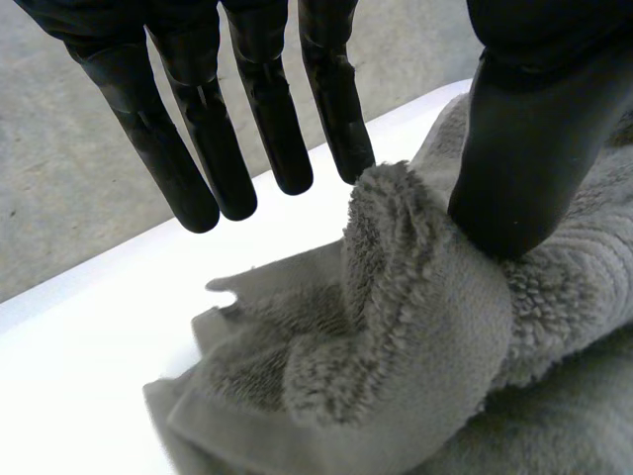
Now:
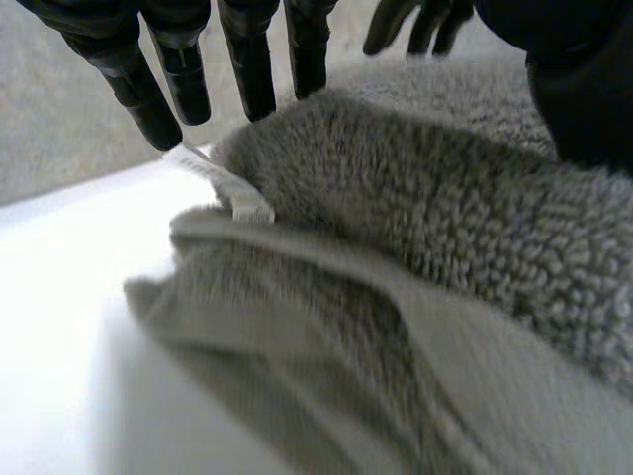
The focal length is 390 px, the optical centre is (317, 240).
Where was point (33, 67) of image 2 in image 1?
[63, 145]
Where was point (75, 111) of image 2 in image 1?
[105, 178]
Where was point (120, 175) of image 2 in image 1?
[153, 233]
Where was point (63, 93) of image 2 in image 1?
[93, 163]
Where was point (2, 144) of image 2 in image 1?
[44, 221]
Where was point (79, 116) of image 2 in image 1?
[109, 182]
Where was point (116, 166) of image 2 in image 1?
[148, 224]
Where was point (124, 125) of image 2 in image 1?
[151, 183]
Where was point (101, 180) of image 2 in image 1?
[136, 240]
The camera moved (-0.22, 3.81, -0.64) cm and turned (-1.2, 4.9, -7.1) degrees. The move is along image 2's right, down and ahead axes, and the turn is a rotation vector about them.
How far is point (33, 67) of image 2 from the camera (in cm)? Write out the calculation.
In image 1: (63, 145)
Lens distortion: small
With the camera's turn undone = (63, 145) rotated by (1.2, -4.9, 7.1) degrees = (26, 95)
Disparity in y = 95 - 67 = 28 px
Pixels from centre = 95 - 240 = -145 px
Depth = (focal length * move down - pixels from centre * move ahead) / disparity = (390 * 3.81 - (-145) * (-0.64)) / 28 = (1485.9 - 92.8) / 28 = 1393.1 / 28 = 49.8 cm
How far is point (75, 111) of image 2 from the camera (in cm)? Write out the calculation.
In image 1: (105, 178)
Lens distortion: small
With the camera's turn undone = (105, 178) rotated by (1.2, -4.9, 7.1) degrees = (69, 137)
Disparity in y = 137 - 111 = 26 px
Pixels from centre = 137 - 240 = -103 px
Depth = (focal length * move down - pixels from centre * move ahead) / disparity = (390 * 3.81 - (-103) * (-0.64)) / 26 = (1485.9 - 65.92) / 26 = 1419.98 / 26 = 54.6 cm
